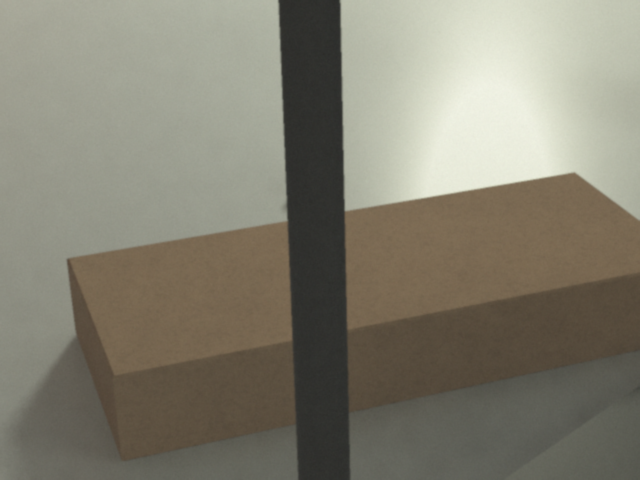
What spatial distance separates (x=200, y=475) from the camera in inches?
16.33

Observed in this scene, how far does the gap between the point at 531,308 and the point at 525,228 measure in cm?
5.2

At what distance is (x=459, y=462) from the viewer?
0.417 m

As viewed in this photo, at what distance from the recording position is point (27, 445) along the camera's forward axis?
0.432 meters

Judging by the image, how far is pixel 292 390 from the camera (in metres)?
0.432

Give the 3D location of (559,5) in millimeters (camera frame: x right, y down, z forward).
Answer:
(156, -153, 865)

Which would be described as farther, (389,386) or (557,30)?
(557,30)

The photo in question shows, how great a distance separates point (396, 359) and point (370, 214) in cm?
8.4

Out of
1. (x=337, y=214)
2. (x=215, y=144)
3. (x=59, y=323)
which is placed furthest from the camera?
(x=215, y=144)

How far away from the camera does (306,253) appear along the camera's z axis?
29.2 cm

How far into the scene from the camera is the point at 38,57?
79.6 cm

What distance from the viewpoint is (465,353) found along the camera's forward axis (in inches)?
17.67

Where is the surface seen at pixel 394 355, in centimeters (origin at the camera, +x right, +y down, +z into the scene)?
(2.5, 3.8, 43.9)

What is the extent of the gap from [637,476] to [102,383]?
0.173 m

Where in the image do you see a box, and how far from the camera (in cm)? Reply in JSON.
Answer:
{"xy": [410, 309], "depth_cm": 44.1}

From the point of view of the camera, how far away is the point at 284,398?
1.417 ft

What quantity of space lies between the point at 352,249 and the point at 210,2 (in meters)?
0.451

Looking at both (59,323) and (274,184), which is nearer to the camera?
(59,323)
